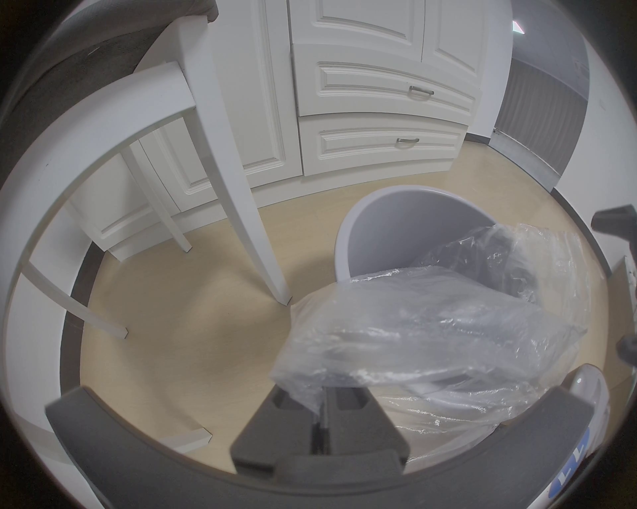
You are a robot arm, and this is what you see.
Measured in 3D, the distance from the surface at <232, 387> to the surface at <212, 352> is 8.5 cm.
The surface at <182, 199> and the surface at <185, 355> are 41.9 cm apart.
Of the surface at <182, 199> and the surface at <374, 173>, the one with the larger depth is the surface at <374, 173>.
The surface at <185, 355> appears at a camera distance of 28.3 cm.
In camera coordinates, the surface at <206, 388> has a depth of 24.6 cm.
